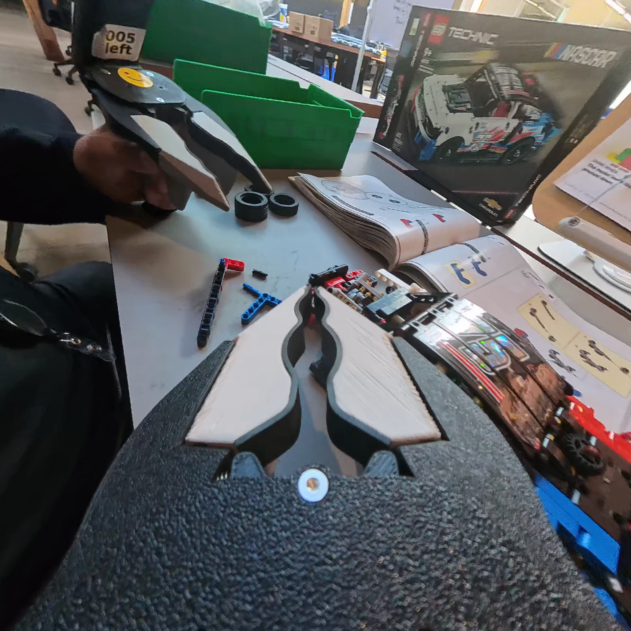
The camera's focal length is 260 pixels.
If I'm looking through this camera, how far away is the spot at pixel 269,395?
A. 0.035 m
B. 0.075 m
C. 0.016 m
B
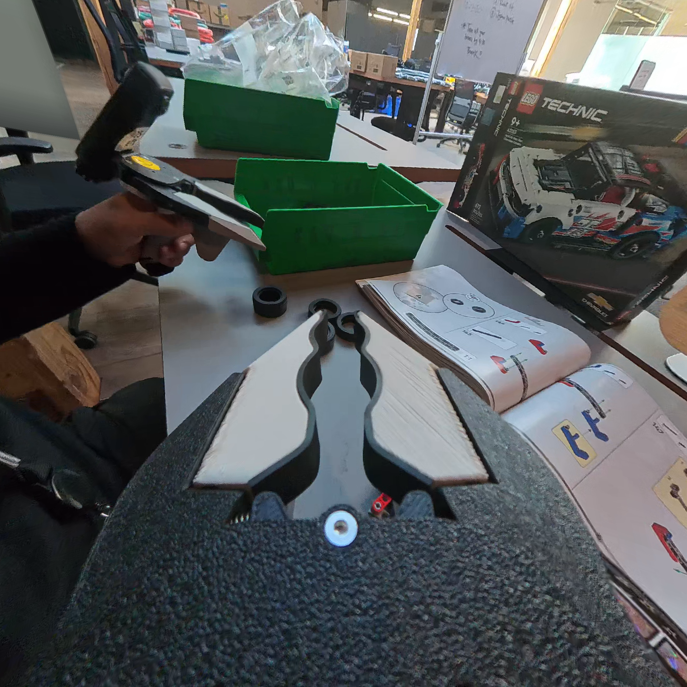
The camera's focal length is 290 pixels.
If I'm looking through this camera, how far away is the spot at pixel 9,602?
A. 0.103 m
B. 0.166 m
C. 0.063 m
B
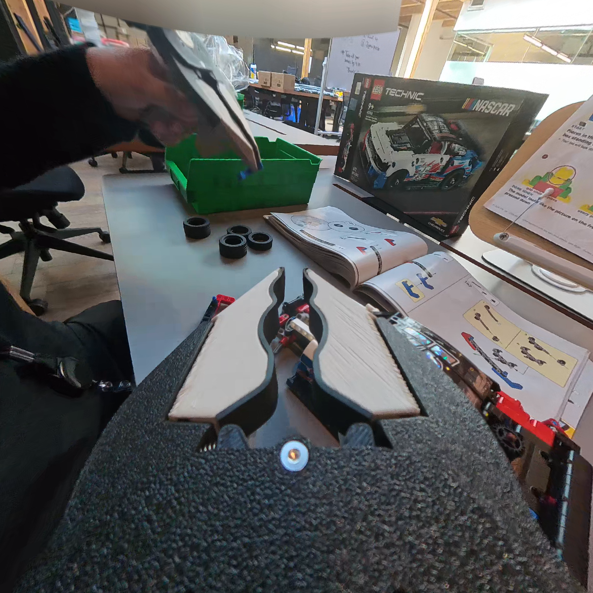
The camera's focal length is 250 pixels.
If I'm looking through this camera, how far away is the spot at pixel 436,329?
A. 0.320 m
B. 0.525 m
A
